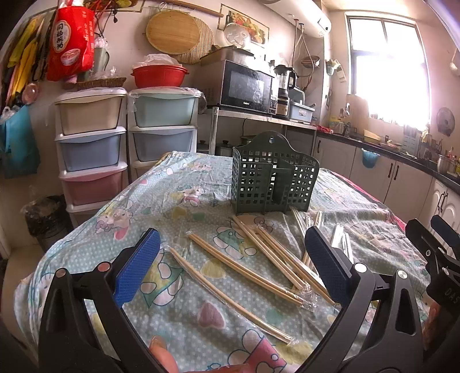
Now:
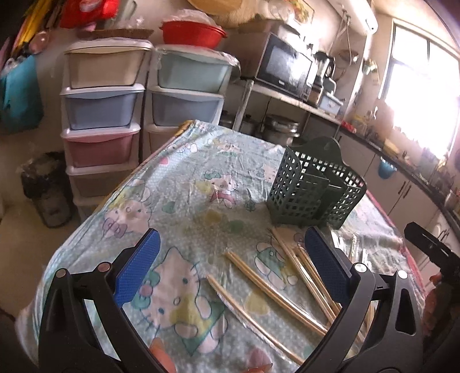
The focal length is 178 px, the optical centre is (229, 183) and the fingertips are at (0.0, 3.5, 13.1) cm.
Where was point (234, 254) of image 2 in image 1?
[194, 235]
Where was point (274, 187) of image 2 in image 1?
[232, 184]
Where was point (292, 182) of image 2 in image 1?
[239, 172]
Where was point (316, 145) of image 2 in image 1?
[261, 140]
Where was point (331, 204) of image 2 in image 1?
[286, 187]
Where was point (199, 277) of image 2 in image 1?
[164, 251]
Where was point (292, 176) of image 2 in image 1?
[238, 168]
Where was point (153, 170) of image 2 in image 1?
[135, 188]
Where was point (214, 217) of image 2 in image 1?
[180, 212]
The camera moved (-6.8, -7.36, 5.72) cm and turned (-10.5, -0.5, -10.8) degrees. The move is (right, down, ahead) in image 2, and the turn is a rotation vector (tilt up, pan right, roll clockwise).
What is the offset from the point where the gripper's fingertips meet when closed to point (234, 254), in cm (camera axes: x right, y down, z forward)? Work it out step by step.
In image 1: (194, 235)
Lens distortion: small
Without the rotation = (194, 235) rotated by (10.5, 0.5, 10.8) degrees = (191, 194)
Disparity in y = 194 − 254 = -60 px
Pixels from centre = 194 − 183 = 11 px
Depth = (focal length × move down − pixels from centre × move ahead) / disparity = (178 × (-7.36) − 11 × 5.72) / (-60) = (-1310.08 − 62.92) / (-60) = -1373 / (-60) = 22.9 cm
Right of the camera ≈ 0.6 cm
Down from the camera ≈ 9.7 cm
Offset = (right, down, depth) − fingertips = (0.6, 9.7, 22.9) − (0.0, 3.5, 13.1) = (0.6, 6.2, 9.8) cm
If I closed now, would that point be between the fingertips? no
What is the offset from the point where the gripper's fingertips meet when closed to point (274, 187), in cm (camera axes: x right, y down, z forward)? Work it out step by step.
In image 1: (232, 184)
Lens distortion: small
Without the rotation = (232, 184) rotated by (10.5, 0.5, 10.8) degrees = (236, 152)
Disparity in x = 236 − 274 = -38 px
Pixels from centre = 236 − 229 = 7 px
Depth = (focal length × move right − pixels from centre × move ahead) / disparity = (178 × (-6.8) − 7 × 5.72) / (-38) = (-1210.4 − 40.04) / (-38) = -1250.44 / (-38) = 32.9 cm
Right of the camera ≈ 8.6 cm
Down from the camera ≈ 0.8 cm
Offset = (right, down, depth) − fingertips = (8.6, 0.8, 32.9) − (0.0, 3.5, 13.1) = (8.6, -2.7, 19.8) cm
If I closed now, would that point be between the fingertips? no
